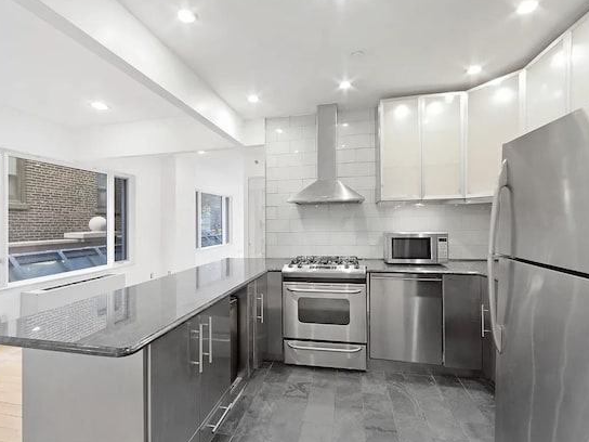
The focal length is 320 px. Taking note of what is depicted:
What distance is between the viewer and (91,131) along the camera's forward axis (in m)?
4.40

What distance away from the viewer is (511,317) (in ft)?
4.46

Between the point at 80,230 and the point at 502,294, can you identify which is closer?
the point at 502,294

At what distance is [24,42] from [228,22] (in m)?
1.55

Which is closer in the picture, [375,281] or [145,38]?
[145,38]

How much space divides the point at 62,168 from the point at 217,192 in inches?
140

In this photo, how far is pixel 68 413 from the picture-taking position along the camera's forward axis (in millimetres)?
1312

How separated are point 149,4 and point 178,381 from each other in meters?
2.04

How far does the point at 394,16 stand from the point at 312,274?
6.79 ft

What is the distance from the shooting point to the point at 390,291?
2.83 meters

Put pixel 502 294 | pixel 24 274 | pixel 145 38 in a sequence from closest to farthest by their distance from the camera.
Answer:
pixel 502 294
pixel 145 38
pixel 24 274

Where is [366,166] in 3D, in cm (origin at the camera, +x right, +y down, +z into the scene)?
(81, -62, 357)

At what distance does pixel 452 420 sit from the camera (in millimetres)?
2164

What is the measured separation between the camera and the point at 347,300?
2.89m

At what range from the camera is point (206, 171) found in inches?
281

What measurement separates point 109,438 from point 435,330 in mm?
2453

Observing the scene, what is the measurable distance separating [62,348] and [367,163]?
3.14m

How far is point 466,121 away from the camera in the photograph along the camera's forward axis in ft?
9.76

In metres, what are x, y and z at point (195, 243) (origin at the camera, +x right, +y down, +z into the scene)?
(-2.04, 0.46, 6.60)

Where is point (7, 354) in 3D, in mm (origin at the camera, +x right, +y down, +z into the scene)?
(-3002, 1395, 3373)

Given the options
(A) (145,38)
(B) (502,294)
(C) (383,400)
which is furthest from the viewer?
(C) (383,400)

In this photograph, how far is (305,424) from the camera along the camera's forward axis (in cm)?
212

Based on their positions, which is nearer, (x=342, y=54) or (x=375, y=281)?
(x=342, y=54)
